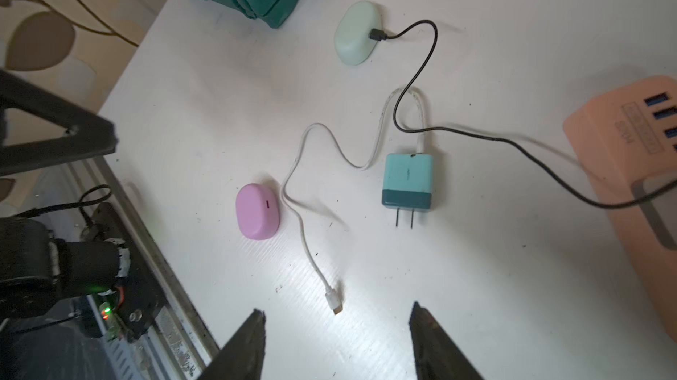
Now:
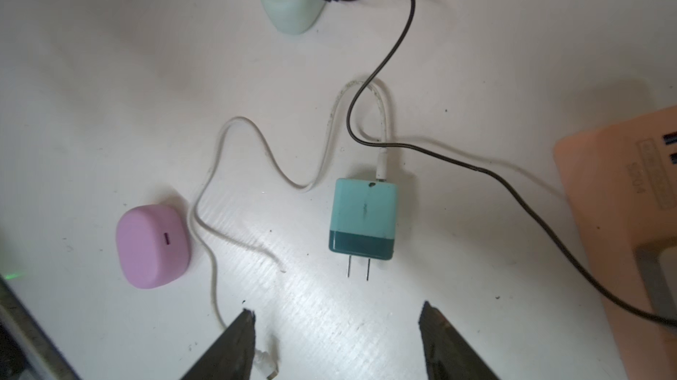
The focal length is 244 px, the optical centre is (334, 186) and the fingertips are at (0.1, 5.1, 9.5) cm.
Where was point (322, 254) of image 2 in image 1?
[376, 215]
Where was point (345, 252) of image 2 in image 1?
[394, 204]
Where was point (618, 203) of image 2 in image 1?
[615, 153]
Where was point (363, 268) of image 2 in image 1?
[407, 225]
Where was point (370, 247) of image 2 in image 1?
[413, 200]
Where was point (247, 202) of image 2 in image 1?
[320, 182]
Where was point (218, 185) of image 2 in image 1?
[301, 171]
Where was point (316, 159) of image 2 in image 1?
[371, 146]
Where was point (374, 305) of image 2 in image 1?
[418, 254]
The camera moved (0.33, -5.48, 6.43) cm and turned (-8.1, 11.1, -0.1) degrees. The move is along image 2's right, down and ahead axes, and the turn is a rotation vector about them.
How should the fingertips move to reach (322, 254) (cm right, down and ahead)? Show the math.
Same point in image 1: (376, 215)
Lens distortion: small
Corrected for the turn = (376, 215) rotated by (8.1, -11.1, 0.1) degrees = (328, 180)
Parallax in y = 180 - 254 = -74 px
Pixels from centre = 180 - 186 = -6 px
Depth = (focal length * move down - pixels from centre * move ahead) / parallax = (244 * (-5.48) - (-6) * 6.43) / (-74) = (-1337.12 - (-38.58)) / (-74) = -1298.54 / (-74) = 17.5 cm
Right of the camera ~ -0.9 cm
Down from the camera ~ 4.6 cm
From the fingertips = (right, down, depth) - fingertips = (-0.9, 4.6, 17.5) - (0.1, 5.1, 9.5) = (-1.0, -0.5, 8.0) cm
Between the fingers? no
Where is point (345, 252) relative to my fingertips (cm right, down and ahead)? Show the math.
Same point in image 1: (394, 204)
Lens distortion: small
Corrected for the turn = (394, 204) rotated by (8.1, -11.1, 0.1) degrees = (345, 169)
Parallax in y = 169 - 252 = -83 px
Pixels from centre = 169 - 186 = -17 px
Depth = (focal length * move down - pixels from centre * move ahead) / parallax = (244 * (-5.48) - (-17) * 6.43) / (-83) = (-1337.12 - (-109.31)) / (-83) = -1227.81 / (-83) = 14.8 cm
Right of the camera ~ 0.7 cm
Down from the camera ~ 3.7 cm
From the fingertips = (right, down, depth) - fingertips = (0.7, 3.7, 14.8) - (0.1, 5.1, 9.5) = (0.6, -1.4, 5.3) cm
Between the fingers? no
